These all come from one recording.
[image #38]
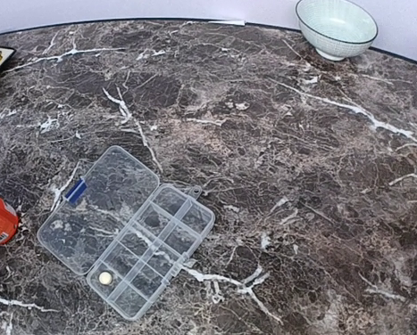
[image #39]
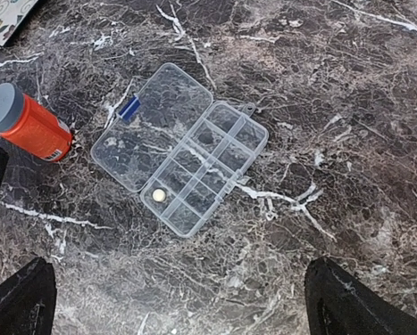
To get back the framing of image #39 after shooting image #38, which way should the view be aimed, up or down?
down
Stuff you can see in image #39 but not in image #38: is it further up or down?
down
